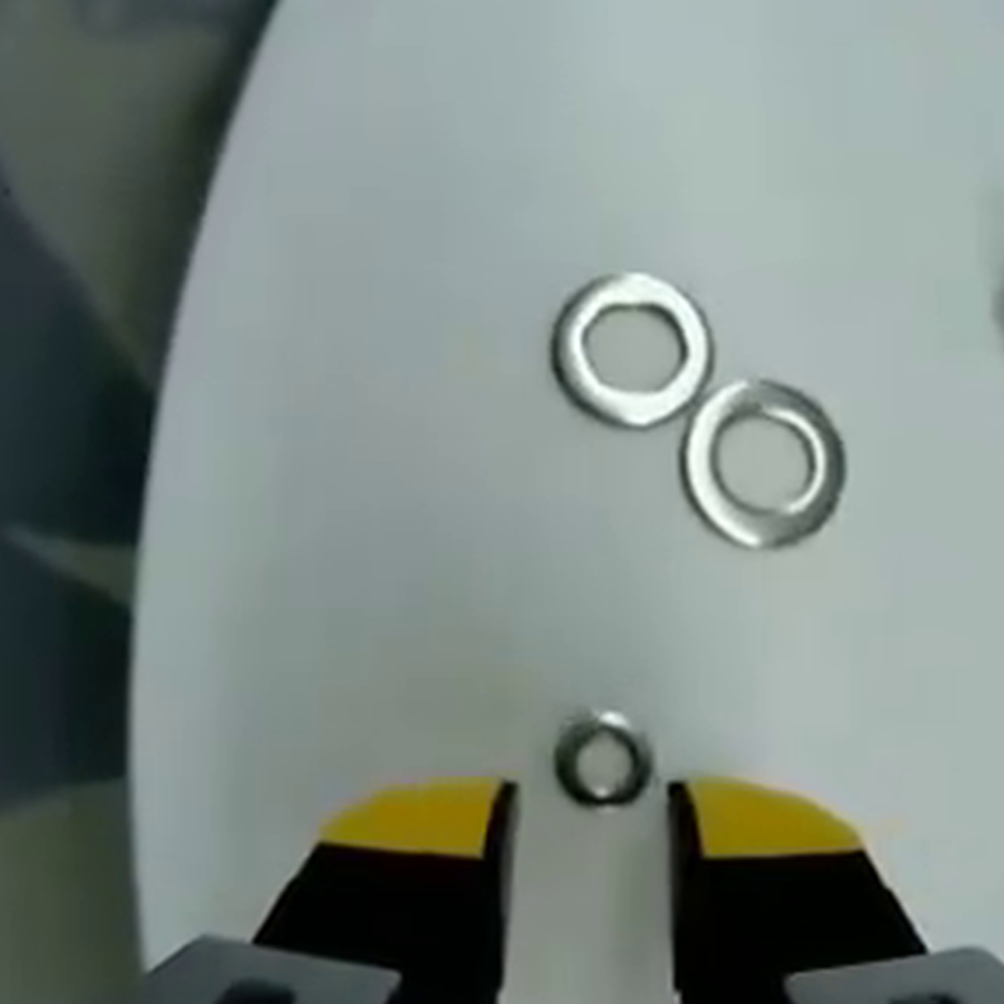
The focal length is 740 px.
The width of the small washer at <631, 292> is 0.034 m.
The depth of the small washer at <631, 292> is 0.161 m.
